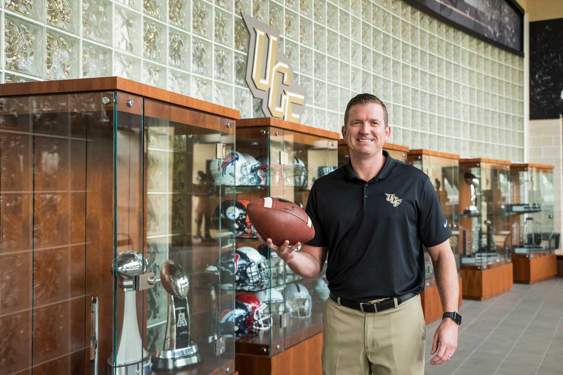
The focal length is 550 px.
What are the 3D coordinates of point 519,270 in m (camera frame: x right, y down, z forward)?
(3.29, 1.15, 7.66)

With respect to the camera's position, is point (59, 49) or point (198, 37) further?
point (198, 37)

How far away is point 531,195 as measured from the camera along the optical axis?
7.79m

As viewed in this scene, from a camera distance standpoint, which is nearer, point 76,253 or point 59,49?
point 76,253

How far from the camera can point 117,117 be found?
6.01 ft

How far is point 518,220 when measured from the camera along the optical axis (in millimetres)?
7523

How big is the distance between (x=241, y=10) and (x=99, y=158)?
6.96 ft

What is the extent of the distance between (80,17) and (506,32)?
7.77 m

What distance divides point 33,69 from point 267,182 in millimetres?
1328

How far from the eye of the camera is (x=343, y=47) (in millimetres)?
5020

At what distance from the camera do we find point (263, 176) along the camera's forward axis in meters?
3.06

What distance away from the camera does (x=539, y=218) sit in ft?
26.1

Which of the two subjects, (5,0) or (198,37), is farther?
(198,37)

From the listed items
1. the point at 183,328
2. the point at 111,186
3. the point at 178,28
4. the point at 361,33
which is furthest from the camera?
the point at 361,33

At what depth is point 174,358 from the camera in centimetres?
225

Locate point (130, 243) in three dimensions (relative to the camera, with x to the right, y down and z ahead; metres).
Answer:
(-0.53, 0.20, 1.94)

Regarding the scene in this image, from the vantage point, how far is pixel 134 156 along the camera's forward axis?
1938 mm

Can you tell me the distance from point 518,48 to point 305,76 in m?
6.08

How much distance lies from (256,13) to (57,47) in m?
1.79

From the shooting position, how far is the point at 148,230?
2102mm

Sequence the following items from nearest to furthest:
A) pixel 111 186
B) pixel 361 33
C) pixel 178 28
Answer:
pixel 111 186 < pixel 178 28 < pixel 361 33

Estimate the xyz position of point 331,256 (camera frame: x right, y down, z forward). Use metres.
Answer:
(0.19, 0.26, 2.06)

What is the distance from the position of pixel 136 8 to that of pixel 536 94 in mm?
8259
